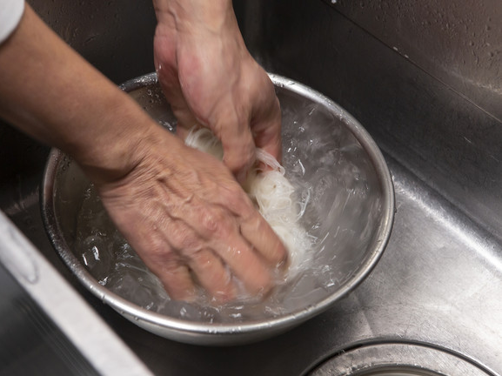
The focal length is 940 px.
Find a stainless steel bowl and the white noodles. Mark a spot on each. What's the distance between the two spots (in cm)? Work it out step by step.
Stainless steel bowl: at (329, 217), depth ≈ 82.1 cm
White noodles: at (267, 198), depth ≈ 80.8 cm
Difference in the image plane ≈ 5.7 cm
Depth difference = 82.1 - 80.8 = 1.3 cm
Distance = sqrt(difference in the image plane^2 + depth difference^2) = sqrt(5.7^2 + 1.3^2) = 5.8 cm
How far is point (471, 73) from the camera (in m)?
0.841
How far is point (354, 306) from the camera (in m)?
0.847
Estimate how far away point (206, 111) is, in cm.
74.9
